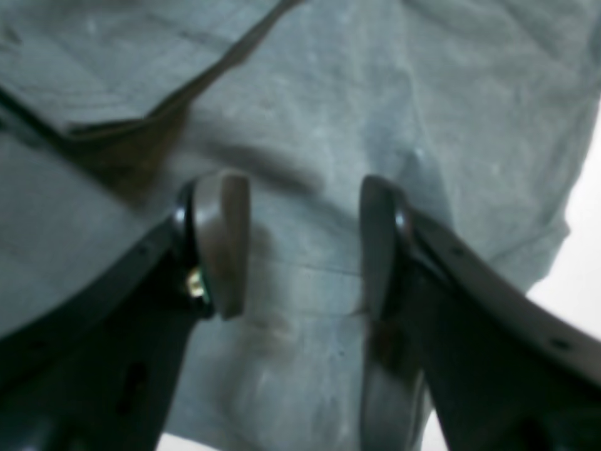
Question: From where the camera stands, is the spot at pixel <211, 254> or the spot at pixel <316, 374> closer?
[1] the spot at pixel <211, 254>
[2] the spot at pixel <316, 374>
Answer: 1

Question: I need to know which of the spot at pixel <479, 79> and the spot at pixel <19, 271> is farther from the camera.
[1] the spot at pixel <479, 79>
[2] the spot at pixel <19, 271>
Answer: 1

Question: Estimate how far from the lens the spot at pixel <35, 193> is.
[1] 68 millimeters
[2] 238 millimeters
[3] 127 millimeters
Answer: 3

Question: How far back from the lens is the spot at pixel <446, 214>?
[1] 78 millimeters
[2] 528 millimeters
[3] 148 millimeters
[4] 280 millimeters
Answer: 3

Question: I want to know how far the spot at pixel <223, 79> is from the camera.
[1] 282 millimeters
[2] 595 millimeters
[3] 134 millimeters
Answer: 3

